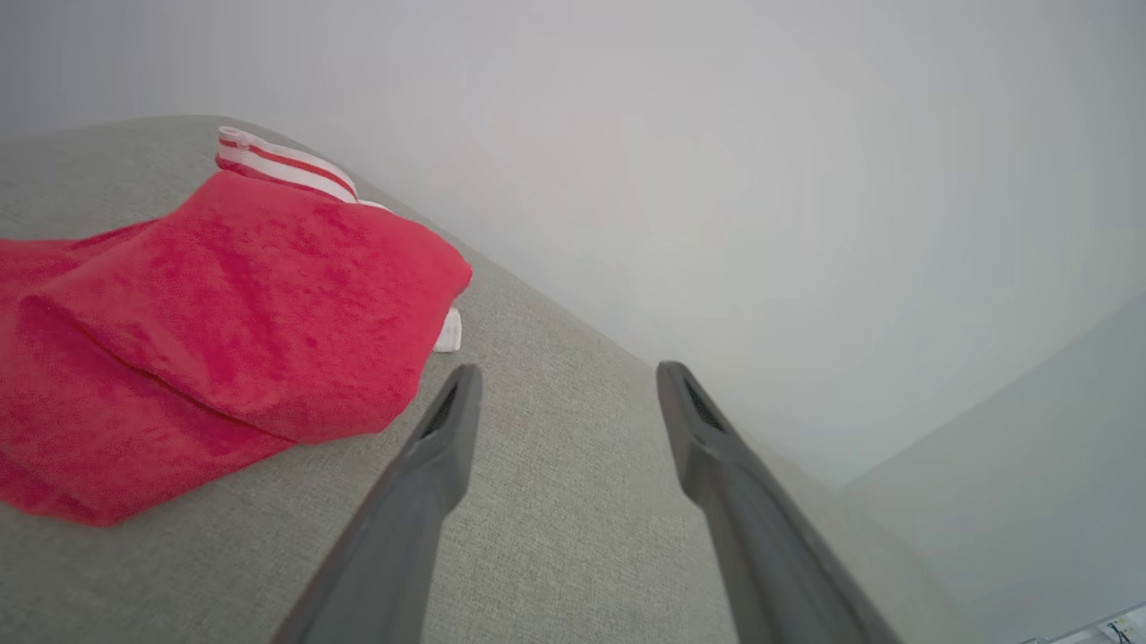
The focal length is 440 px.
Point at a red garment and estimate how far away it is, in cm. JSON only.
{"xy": [220, 329], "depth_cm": 16.8}
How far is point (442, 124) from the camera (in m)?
0.497
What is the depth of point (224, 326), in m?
0.169
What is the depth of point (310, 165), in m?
0.214
